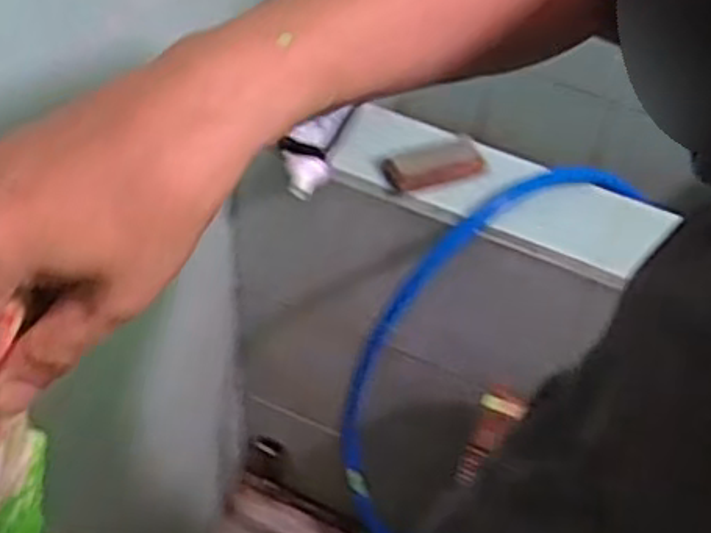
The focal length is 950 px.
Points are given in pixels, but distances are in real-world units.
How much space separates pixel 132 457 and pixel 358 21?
4.037 ft

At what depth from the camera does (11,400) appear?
1.155 ft

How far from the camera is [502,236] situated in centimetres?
95.2

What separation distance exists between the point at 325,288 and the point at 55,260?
0.81 m

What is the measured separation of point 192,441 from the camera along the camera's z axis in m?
1.49

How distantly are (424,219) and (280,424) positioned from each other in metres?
0.56

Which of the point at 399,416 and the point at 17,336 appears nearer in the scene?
the point at 17,336

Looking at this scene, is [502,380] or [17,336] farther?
[502,380]

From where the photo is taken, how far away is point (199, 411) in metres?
1.47

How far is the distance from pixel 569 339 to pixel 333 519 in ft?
2.22

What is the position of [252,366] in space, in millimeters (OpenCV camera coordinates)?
(-144, 139, 1339)

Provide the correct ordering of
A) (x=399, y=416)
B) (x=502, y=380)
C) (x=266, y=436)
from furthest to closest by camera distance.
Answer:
(x=266, y=436)
(x=399, y=416)
(x=502, y=380)

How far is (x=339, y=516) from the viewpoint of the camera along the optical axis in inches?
61.44

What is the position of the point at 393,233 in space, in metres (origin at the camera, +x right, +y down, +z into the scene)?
(0.040, -0.035, 1.019)

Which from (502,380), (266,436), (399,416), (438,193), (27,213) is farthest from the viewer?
(266,436)

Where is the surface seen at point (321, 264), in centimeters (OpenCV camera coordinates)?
(-3.9, -0.2, 109.2)

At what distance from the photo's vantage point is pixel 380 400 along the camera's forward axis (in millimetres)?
1261

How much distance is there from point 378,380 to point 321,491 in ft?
1.29

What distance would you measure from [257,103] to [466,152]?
0.68 metres

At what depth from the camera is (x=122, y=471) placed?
1.47 m

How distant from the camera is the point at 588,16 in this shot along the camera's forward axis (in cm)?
44.6

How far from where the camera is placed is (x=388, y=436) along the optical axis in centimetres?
130.7

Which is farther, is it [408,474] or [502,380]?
[408,474]
